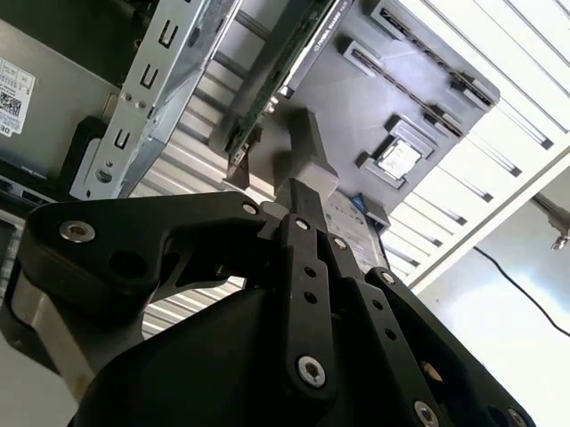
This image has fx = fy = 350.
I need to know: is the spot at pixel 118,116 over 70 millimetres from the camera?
Yes.

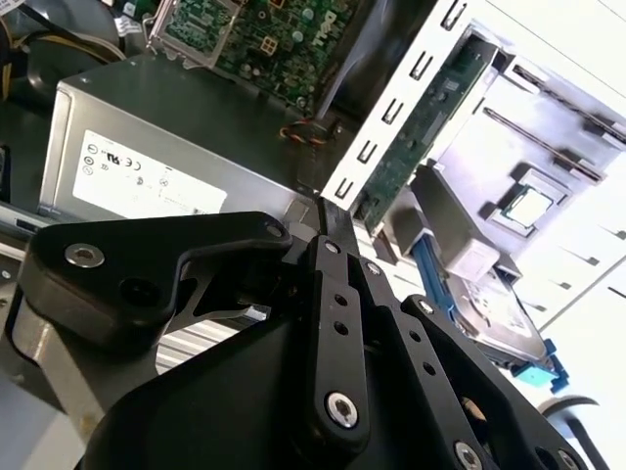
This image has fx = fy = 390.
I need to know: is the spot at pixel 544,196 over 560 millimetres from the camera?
No.

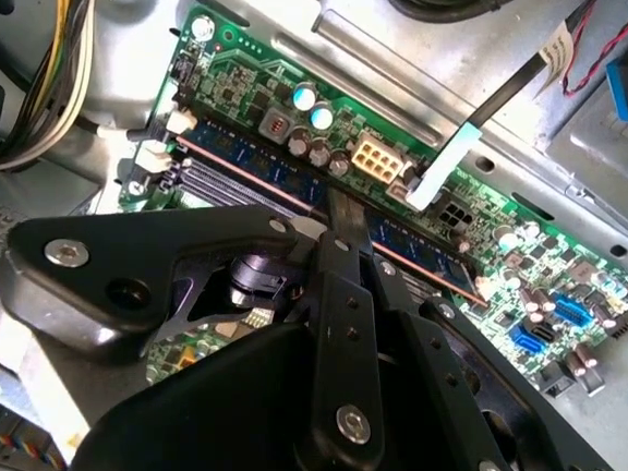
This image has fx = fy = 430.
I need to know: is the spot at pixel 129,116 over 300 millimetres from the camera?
No.

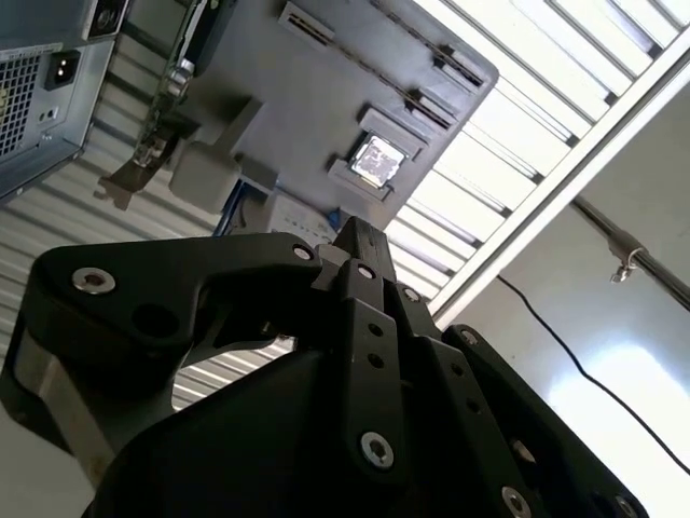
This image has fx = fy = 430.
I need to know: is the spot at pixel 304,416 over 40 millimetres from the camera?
Yes.

